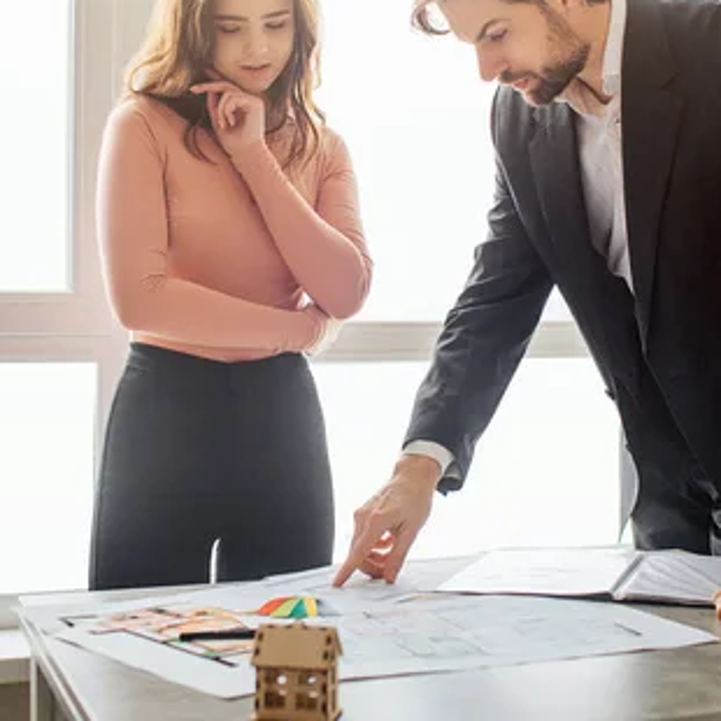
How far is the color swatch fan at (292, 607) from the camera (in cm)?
122.3
